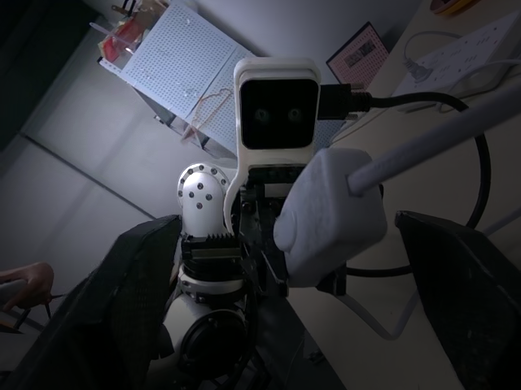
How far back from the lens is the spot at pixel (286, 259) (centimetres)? 9.5 cm.
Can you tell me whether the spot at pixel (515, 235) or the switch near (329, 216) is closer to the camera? The switch near (329, 216).
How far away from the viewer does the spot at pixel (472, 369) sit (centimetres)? 6.6 cm.
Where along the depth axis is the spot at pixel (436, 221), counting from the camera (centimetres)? 8.0 cm.
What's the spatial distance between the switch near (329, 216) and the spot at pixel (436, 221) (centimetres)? 3.0 cm.
